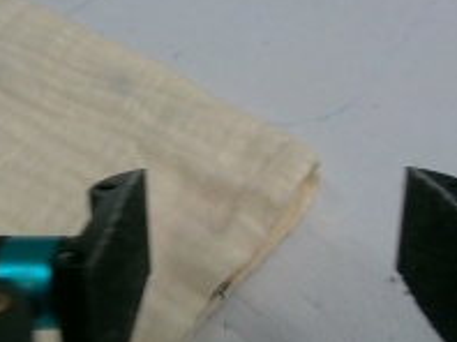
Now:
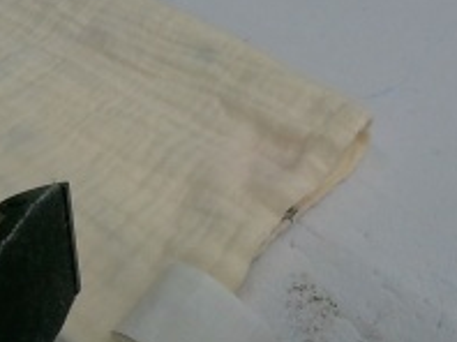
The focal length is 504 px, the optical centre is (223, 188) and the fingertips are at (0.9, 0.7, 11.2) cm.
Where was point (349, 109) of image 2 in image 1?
[290, 151]
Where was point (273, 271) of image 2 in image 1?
out of view
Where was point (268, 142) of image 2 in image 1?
[195, 196]
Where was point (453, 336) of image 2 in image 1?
out of view
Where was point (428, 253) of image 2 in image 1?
[390, 324]
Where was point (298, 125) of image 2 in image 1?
[229, 175]
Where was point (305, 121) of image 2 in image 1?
[237, 168]
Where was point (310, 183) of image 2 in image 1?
[243, 251]
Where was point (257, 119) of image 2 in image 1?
[180, 167]
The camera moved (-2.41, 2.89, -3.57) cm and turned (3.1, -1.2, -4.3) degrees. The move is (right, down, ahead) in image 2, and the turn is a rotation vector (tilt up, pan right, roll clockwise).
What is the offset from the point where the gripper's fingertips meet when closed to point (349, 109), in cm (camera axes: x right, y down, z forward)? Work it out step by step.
Same point in image 1: (290, 151)
Lens distortion: small
Without the rotation = (290, 151) rotated by (-3.1, 1.2, 4.3) degrees = (302, 184)
Disparity in y = 184 - 109 = 75 px
Pixels from centre = 184 - 188 = -4 px
Depth = (focal length * move down - pixels from centre * move ahead) / disparity = (504 * 2.89 - (-4) * (-3.57)) / 75 = (1456.56 - 14.28) / 75 = 1442.28 / 75 = 19.2 cm
Right of the camera = (x - centre x) * depth / focal length = (349 - 223) * 19.2 / 504 = 4.8 cm
Down from the camera = (y - centre y) * depth / focal length = (109 - 188) * 19.2 / 504 = -3.0 cm
Offset = (right, down, depth) - fingertips = (4.8, -3.0, 19.2) - (0.9, 0.7, 11.2) = (3.9, -3.7, 8.0) cm
Between the fingers? no
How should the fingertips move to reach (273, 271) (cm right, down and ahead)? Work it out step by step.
Same point in image 1: out of view, so can't triangulate
Depth: about 17.2 cm
Right of the camera = (x - centre x) * depth / focal length = (273 - 223) * 17.2 / 504 = 1.7 cm
Down from the camera = (y - centre y) * depth / focal length = (271 - 188) * 17.2 / 504 = 2.8 cm
Offset = (right, down, depth) - fingertips = (1.7, 2.8, 17.2) - (0.9, 0.7, 11.2) = (0.8, 2.1, 6.0) cm
Between the fingers? no
